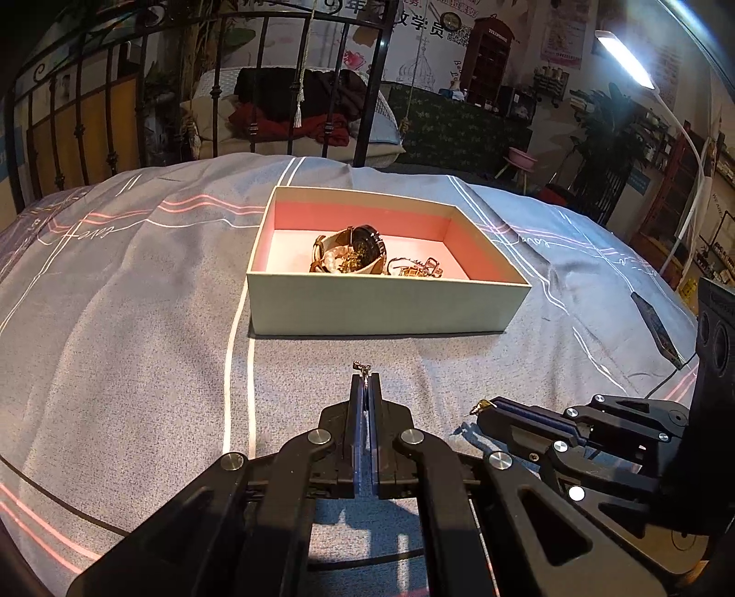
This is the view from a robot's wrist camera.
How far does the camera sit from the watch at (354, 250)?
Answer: Looks like 242mm.
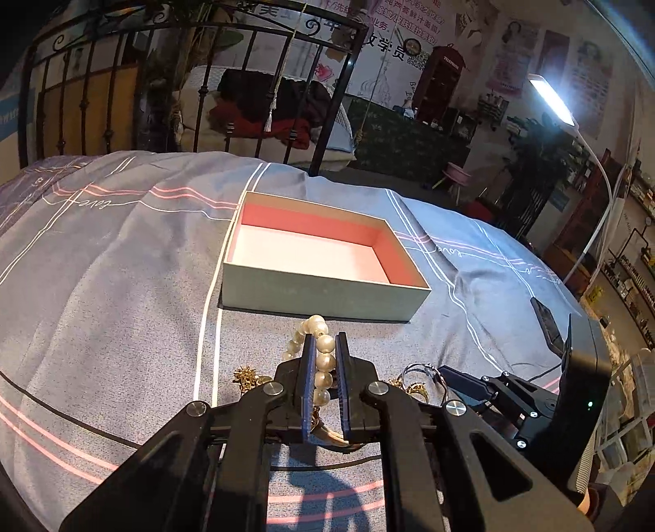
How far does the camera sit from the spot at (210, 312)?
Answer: Looks like 194mm.
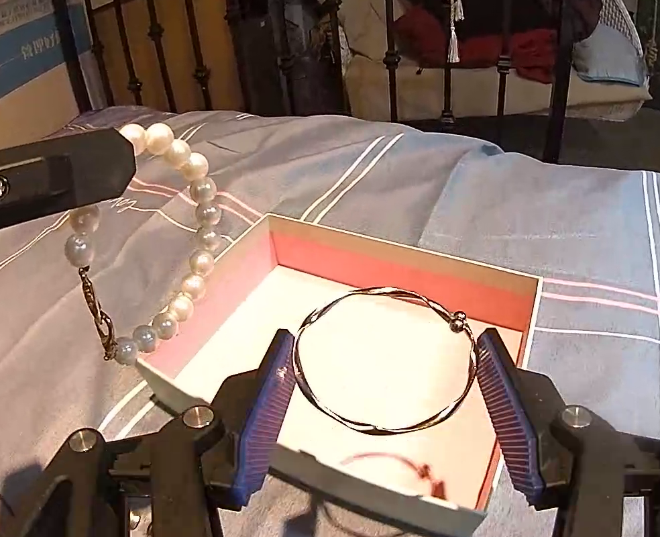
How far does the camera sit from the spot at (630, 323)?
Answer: Looks like 231mm.
